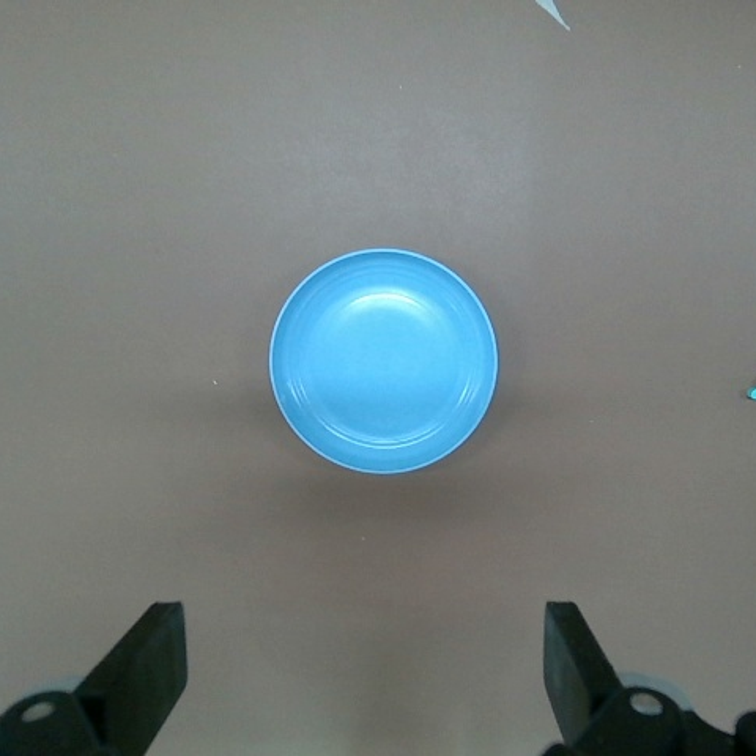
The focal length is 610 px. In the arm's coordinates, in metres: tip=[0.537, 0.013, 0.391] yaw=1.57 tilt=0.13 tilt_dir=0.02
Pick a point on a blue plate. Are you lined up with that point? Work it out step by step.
Blue plate: at (385, 350)
Where the gripper would land: (392, 359)
Offset right in the picture ≈ -0.006 m
Offset up in the picture ≈ 0.008 m
Picture right, in the arm's axes = (cos(yaw), sin(yaw)) = (cos(1.57), sin(1.57)) = (0.001, 1.000)
Picture up, in the arm's axes = (-sin(yaw), cos(yaw)) = (-1.000, 0.001)
Move = offset right · picture right + offset up · picture up = -0.006 · (0.001, 1.000) + 0.008 · (-1.000, 0.001) = (-0.008, -0.006) m
Goal = tip + move = (0.537, 0.013) + (-0.008, -0.006) = (0.529, 0.007) m
Distance to move = √((-0.008)² + (-0.006)²) = 0.010 m
Lined up (within 0.02 m)? 0.010 < 0.02, so yes
